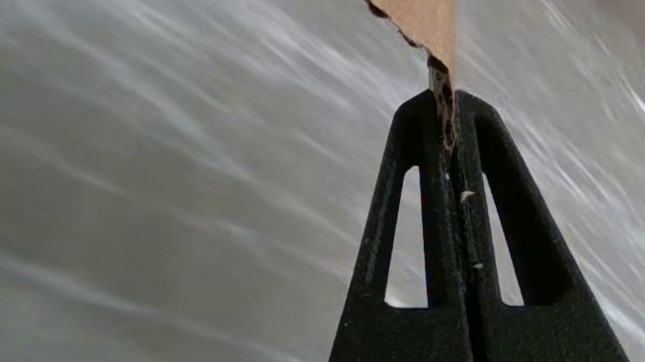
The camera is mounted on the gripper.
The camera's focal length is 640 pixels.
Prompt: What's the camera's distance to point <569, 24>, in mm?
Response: 449 millimetres

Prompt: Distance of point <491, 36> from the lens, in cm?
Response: 36.9 centimetres

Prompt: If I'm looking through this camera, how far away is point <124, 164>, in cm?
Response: 19.3 centimetres

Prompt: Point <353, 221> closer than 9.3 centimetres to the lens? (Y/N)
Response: N

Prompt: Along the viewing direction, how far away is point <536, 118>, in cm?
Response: 34.1 centimetres

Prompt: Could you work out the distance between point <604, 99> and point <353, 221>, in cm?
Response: 26.2 centimetres

